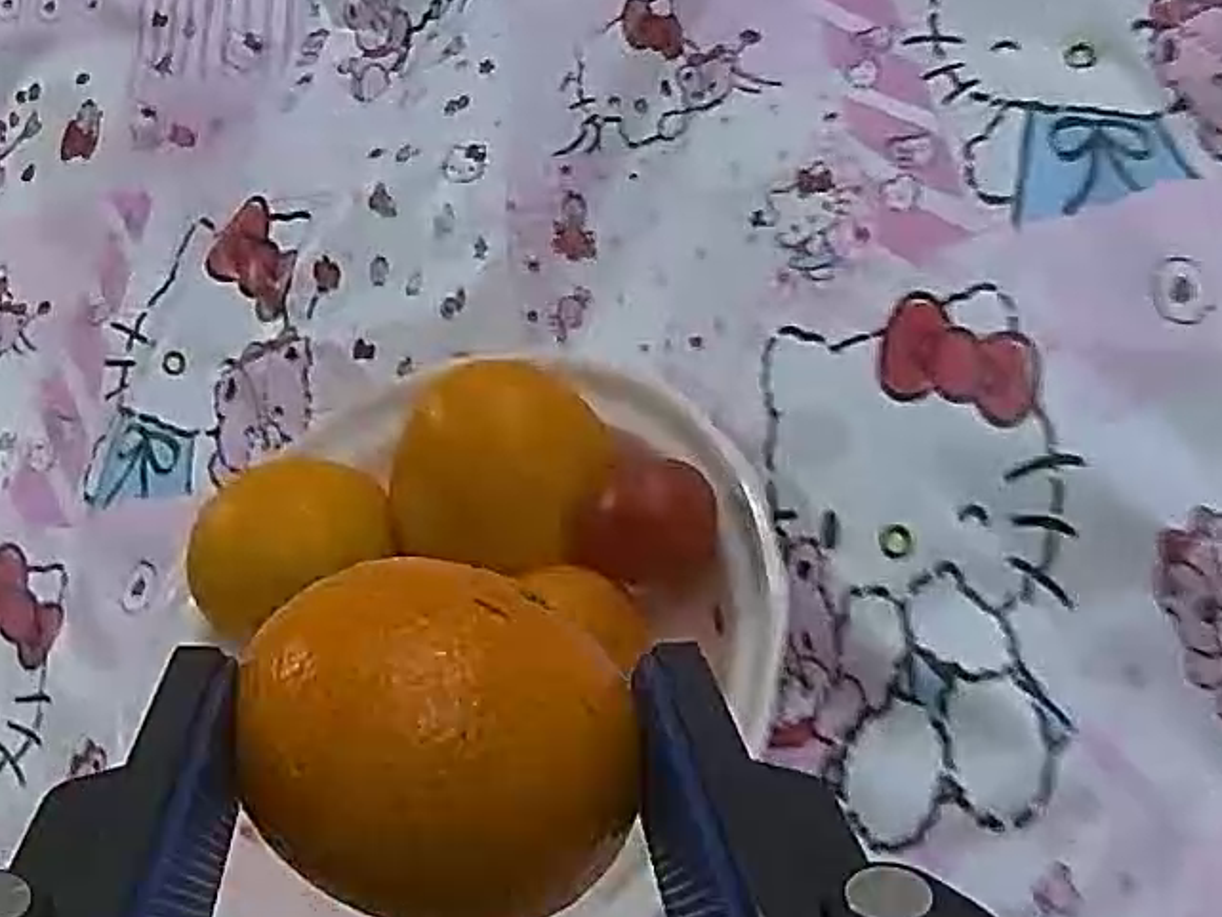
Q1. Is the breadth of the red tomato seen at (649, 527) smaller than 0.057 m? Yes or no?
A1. Yes.

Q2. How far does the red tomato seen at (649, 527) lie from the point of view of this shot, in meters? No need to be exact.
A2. 0.27

